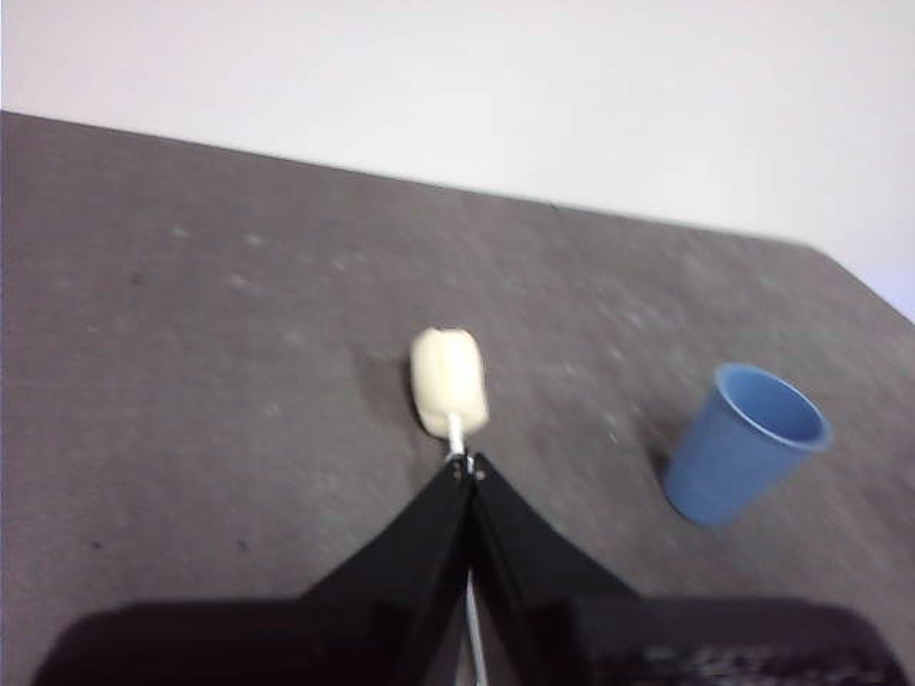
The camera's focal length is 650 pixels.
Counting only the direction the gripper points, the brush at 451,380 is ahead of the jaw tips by 30.6 cm.
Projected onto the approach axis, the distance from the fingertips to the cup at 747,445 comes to 25.6 cm.
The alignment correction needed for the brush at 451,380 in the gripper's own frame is 1.2 cm left and 11.3 cm down.
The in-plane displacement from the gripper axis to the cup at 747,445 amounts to 18.0 cm right and 13.7 cm down.
